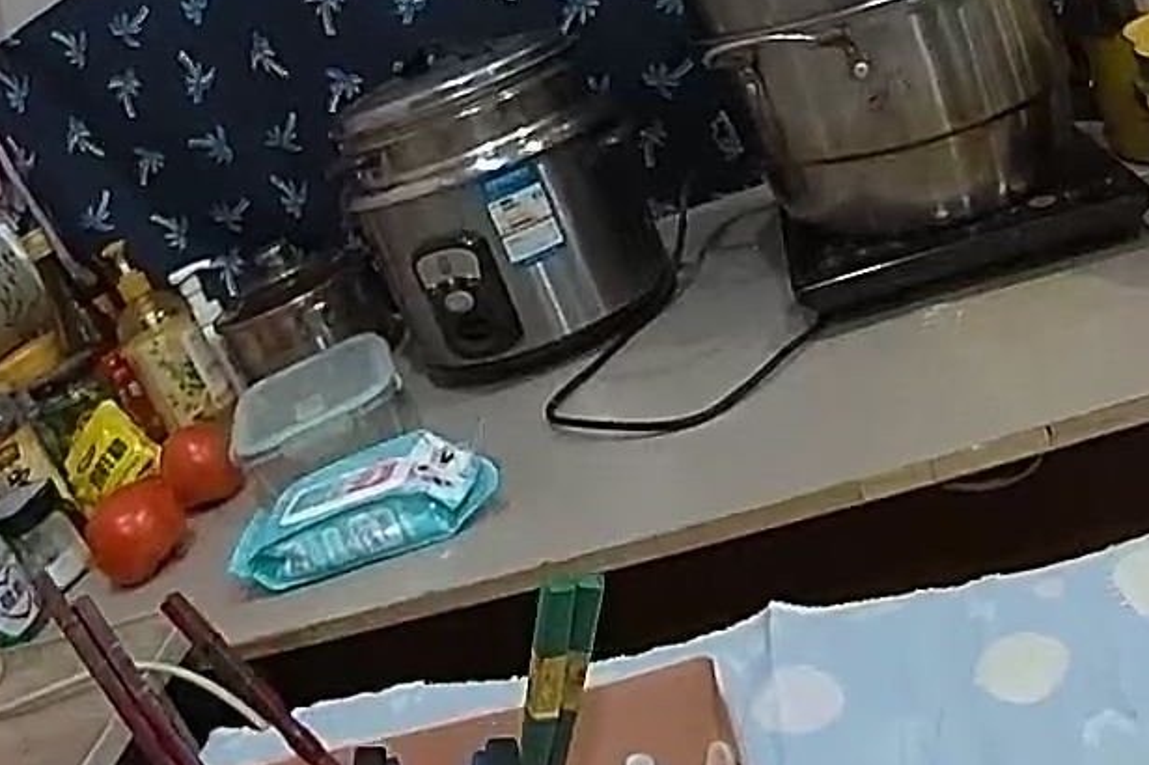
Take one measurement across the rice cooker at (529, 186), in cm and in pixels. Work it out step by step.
Physical size ≈ 24.3 cm
Edges: (373, 261), (633, 138)
Size in pixels = √((633 - 373)² + (261 - 138)²) = 288 px
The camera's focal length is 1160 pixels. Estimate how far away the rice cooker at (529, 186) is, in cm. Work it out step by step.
Depth = focal length × physical size / size in pixels = 1160 × 24.3 / 288 = 97.9 cm
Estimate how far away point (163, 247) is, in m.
1.34
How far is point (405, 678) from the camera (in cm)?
75.6
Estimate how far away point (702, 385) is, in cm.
81.5
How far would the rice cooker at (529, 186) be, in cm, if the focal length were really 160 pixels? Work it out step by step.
Depth = focal length × physical size / size in pixels = 160 × 24.3 / 288 = 13.5 cm
